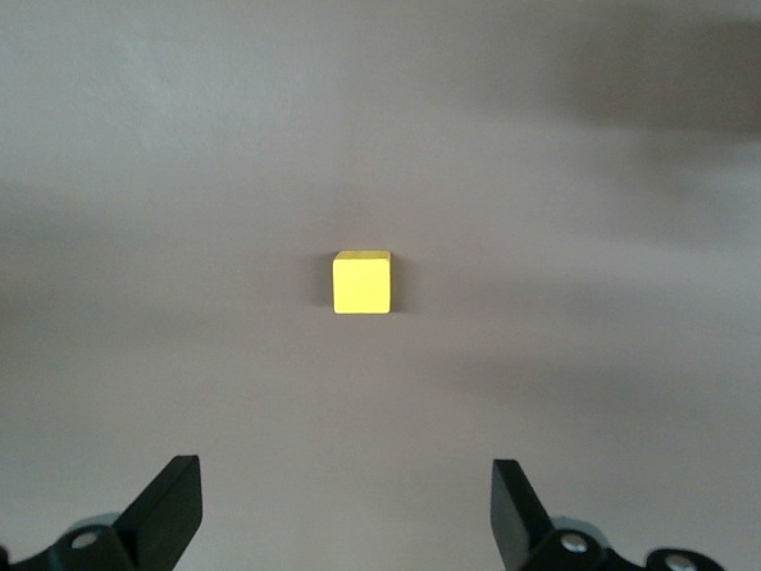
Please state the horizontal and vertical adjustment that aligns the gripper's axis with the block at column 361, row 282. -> 0.006 m left, 0.035 m up.
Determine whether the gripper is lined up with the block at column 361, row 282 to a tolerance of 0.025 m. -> No.
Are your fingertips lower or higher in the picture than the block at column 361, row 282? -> Lower.
